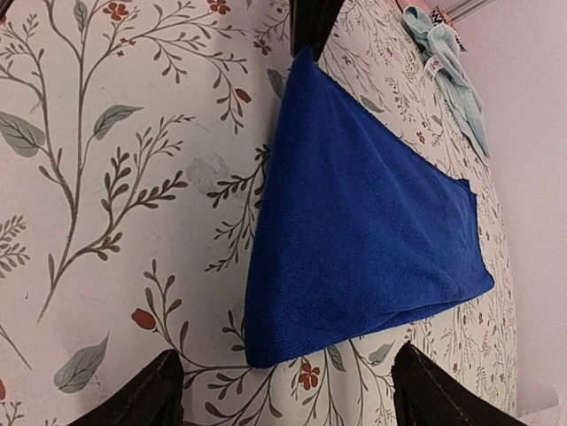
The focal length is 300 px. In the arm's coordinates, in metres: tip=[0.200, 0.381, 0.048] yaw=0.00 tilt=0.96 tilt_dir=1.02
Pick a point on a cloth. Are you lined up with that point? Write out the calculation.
Cloth: pixel (367, 248)
Spot straight below the gripper: (232, 352)
Error right in the image ≈ 0.084 m
Error up in the image ≈ 0.055 m
Image right, in the arm's axes = (cos(yaw), sin(yaw)) = (cos(0.00), sin(0.00)) = (1.000, 0.000)
Image up, in the arm's axes = (-sin(yaw), cos(yaw)) = (0.000, 1.000)
Move = error right × image right + error up × image up = 0.084 × (1.000, 0.000) + 0.055 × (0.000, 1.000) = (0.084, 0.055) m
New position = tip + move = (0.200, 0.381) + (0.084, 0.055) = (0.284, 0.436) m
Length of the move = √(0.084² + 0.055²) = 0.100 m
Lined up (within 0.02 m)? 0.100 ≥ 0.02, so no
